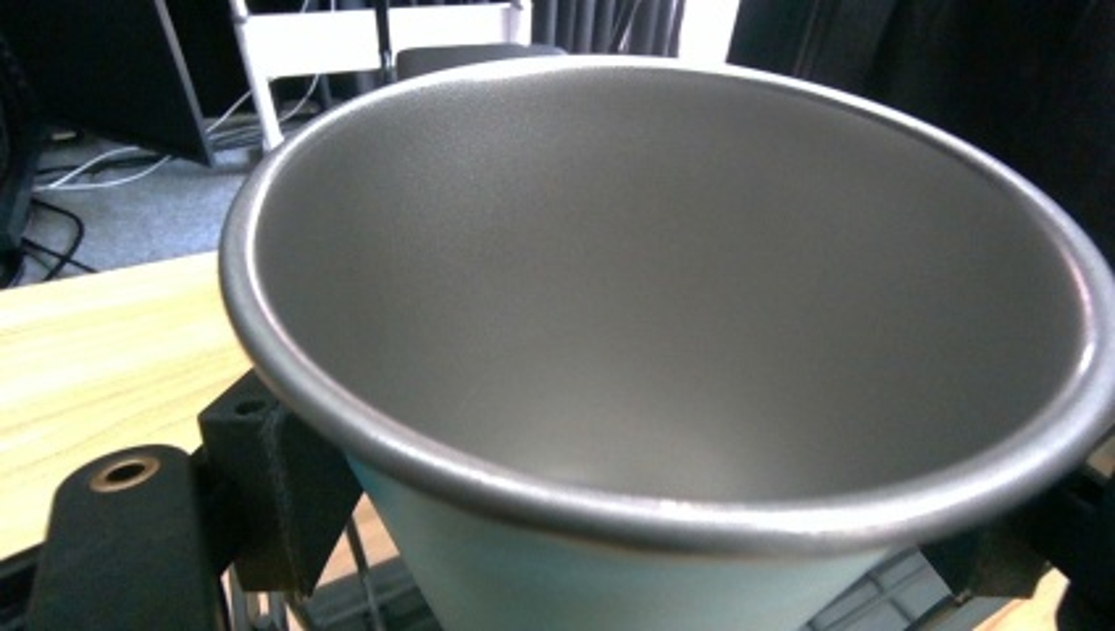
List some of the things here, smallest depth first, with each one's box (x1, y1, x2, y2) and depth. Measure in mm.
- black curtain: [728, 0, 1115, 260]; 1061 mm
- black monitor: [0, 0, 247, 258]; 1295 mm
- white chair: [229, 0, 531, 150]; 1452 mm

